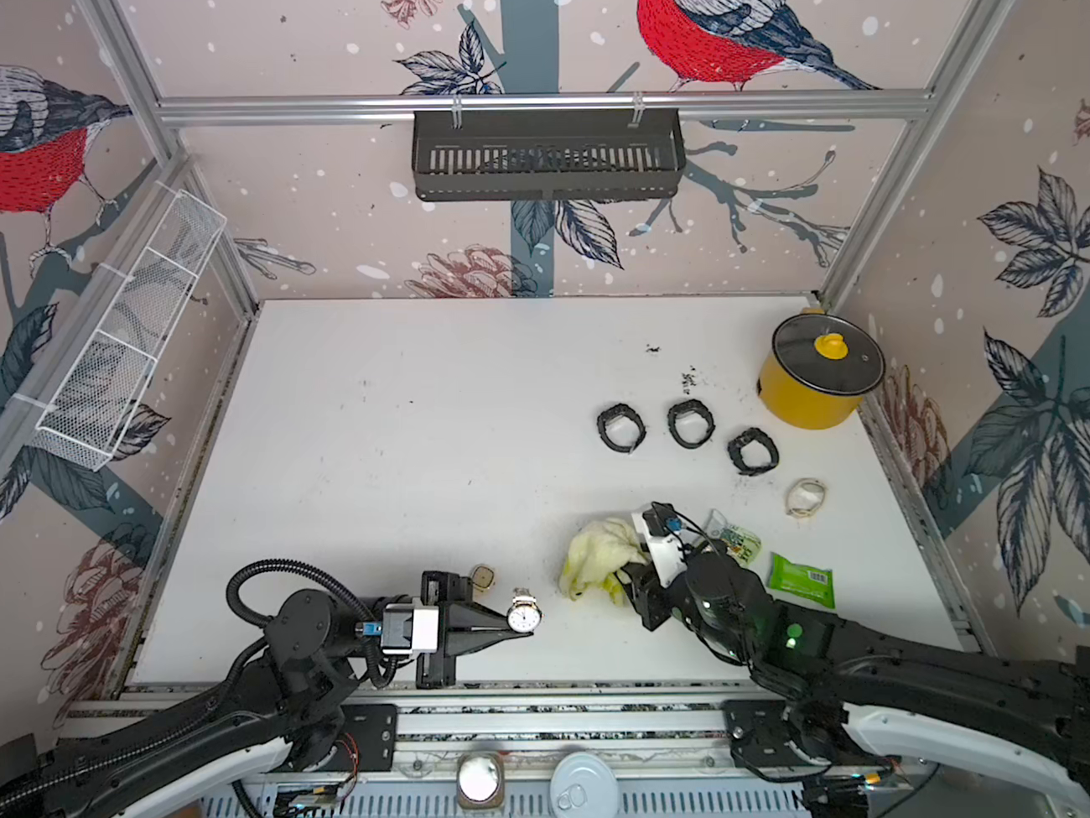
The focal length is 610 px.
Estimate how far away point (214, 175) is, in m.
1.051
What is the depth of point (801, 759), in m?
0.728
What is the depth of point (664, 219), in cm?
114.7
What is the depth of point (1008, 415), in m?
0.799
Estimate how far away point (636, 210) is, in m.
1.134
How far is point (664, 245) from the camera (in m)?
1.193
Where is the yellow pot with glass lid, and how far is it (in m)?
(816, 368), 0.985 m
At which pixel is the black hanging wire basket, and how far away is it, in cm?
(498, 156), 108.3 cm
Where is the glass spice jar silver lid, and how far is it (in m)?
(480, 773), 0.635 m
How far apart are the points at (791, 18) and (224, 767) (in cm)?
114.3
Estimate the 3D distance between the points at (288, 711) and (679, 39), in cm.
97.8
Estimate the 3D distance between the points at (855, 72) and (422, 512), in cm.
94.6
